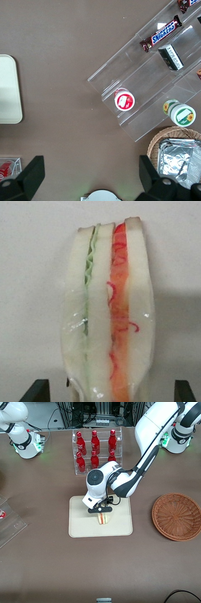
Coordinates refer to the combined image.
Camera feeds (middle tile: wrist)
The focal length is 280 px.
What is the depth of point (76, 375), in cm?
13.8
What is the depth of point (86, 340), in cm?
14.2
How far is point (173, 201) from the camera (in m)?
0.196
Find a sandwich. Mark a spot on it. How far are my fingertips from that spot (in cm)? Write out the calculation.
Where the fingertips would meet: pixel (113, 389), depth ≈ 16.3 cm
Sandwich: pixel (111, 340), depth ≈ 14.2 cm
Ahead = object depth - fingertip depth = 14.2 - 16.3 = -2.1 cm
Right of the fingertips ≈ 0.1 cm
Down from the fingertips ≈ -3.2 cm
Distance = sqrt(ahead^2 + right^2 + down^2) = sqrt((-2.1)^2 + 0.1^2 + (-3.2)^2) = 3.8 cm
